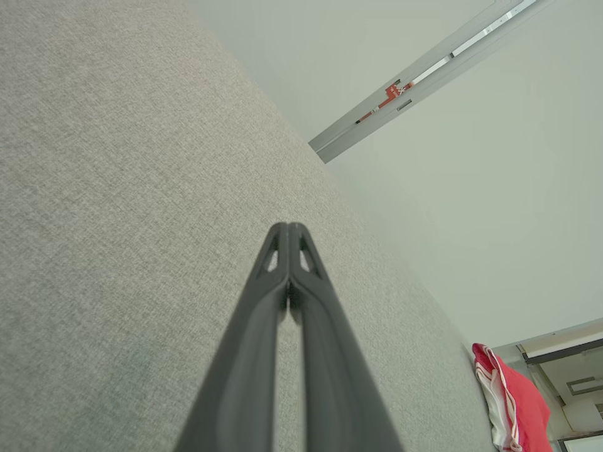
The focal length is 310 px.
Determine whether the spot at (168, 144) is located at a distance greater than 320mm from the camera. no
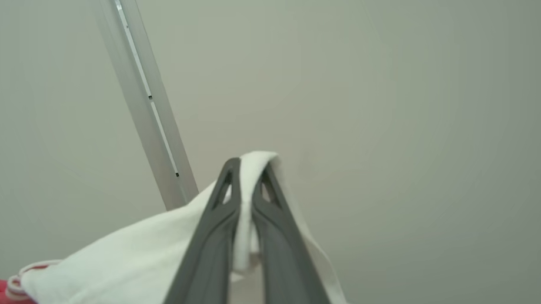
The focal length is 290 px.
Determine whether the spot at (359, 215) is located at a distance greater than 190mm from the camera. yes
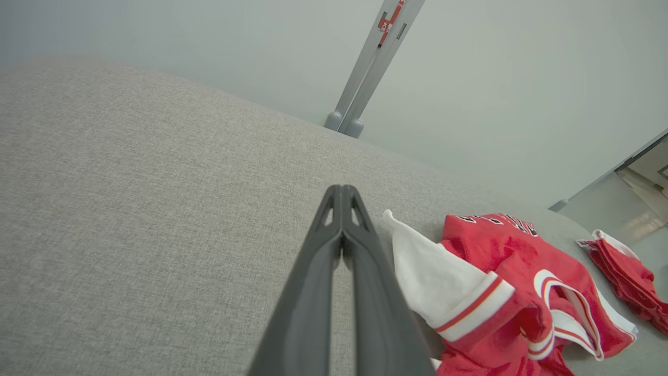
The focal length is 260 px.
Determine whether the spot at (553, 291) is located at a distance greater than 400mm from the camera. no
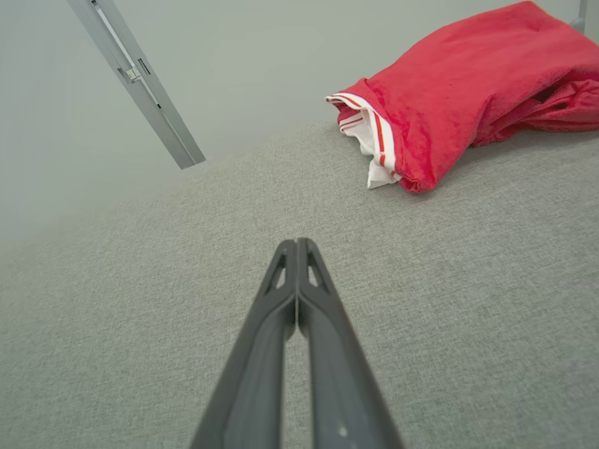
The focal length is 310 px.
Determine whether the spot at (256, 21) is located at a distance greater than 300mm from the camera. yes
